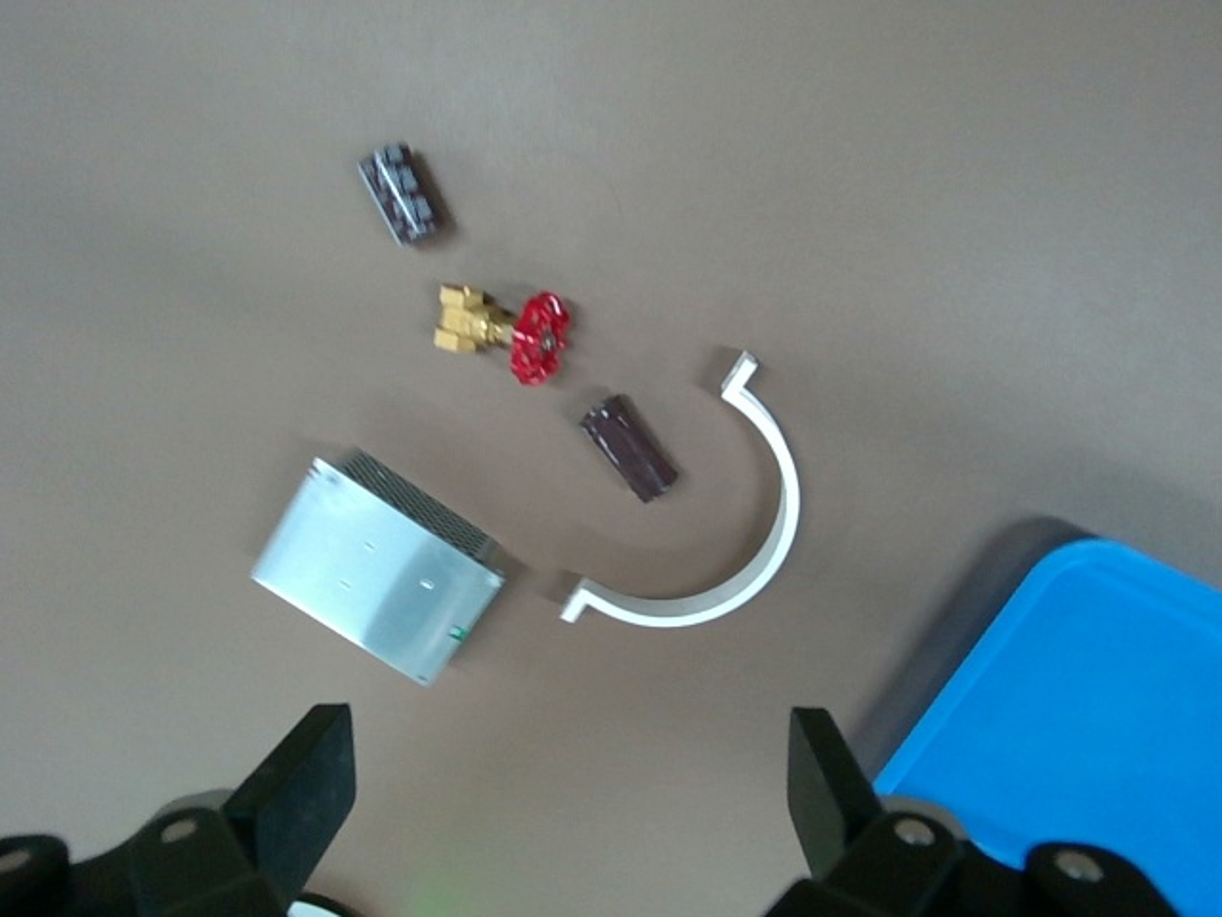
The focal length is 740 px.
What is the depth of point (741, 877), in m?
0.55
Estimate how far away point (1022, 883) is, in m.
0.10
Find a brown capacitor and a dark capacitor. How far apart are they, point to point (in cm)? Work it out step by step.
Brown capacitor: pixel (627, 447), depth ≈ 42.8 cm
Dark capacitor: pixel (405, 195), depth ≈ 39.4 cm
Difference across the image ≈ 17.9 cm
Depth difference = 42.8 − 39.4 = 3.4 cm
Distance = √(difference across the image² + depth difference²) = √(17.9² + 3.4²) = 18.2 cm
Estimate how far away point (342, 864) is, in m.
0.58
